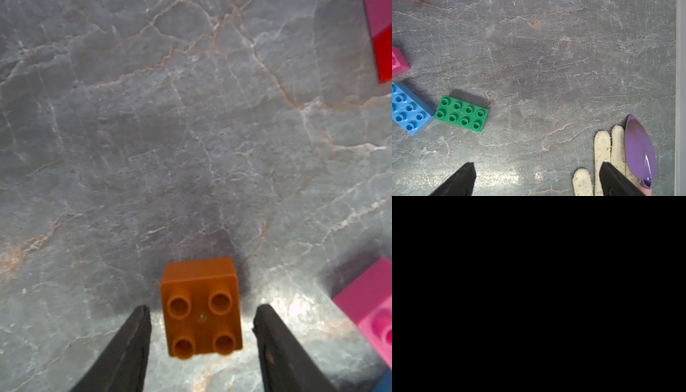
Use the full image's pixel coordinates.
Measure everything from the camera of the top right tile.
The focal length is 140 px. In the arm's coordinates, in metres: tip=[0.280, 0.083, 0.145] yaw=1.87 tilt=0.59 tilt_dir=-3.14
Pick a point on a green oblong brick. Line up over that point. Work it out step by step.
Green oblong brick: pixel (461, 114)
Where the gripper would land: (521, 134)
Error right in the image ≈ -0.085 m
Error up in the image ≈ 0.033 m
Image right, in the arm's axes = (cos(yaw), sin(yaw)) = (cos(1.87), sin(1.87)) = (-0.295, 0.956)
Image up, in the arm's axes = (-sin(yaw), cos(yaw)) = (-0.956, -0.295)
Move = error right × image right + error up × image up = -0.085 × (-0.295, 0.956) + 0.033 × (-0.956, -0.295) = (-0.006, -0.091) m
New position = tip + move = (0.280, 0.083) + (-0.006, -0.091) = (0.274, -0.008) m
Length of the move = √((-0.006)² + (-0.091)²) = 0.091 m
Lined up before the move (within 0.02 m)? 0.091 ≥ 0.02, so no
